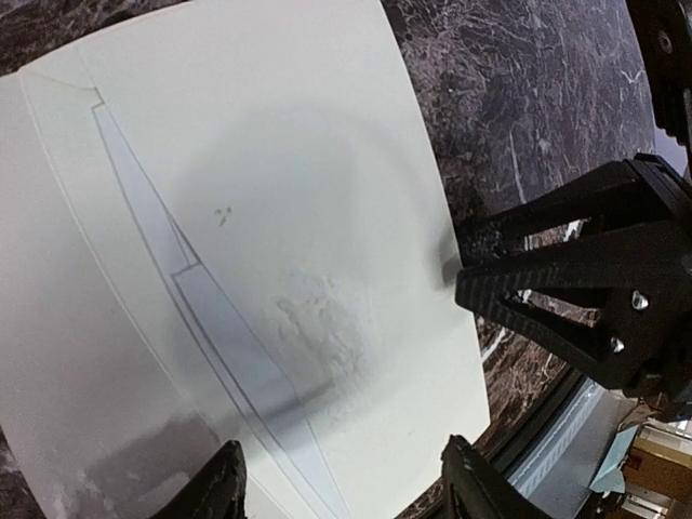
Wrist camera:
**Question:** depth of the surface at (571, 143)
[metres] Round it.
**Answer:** about 0.20 m

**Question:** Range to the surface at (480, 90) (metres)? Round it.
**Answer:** about 0.14 m

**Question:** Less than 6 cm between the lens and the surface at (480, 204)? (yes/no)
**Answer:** no

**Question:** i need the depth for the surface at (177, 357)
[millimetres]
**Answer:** about 89 mm

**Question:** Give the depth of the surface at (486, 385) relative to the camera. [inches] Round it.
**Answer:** about 7 in

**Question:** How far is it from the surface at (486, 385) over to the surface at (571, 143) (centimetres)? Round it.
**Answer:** about 16 cm

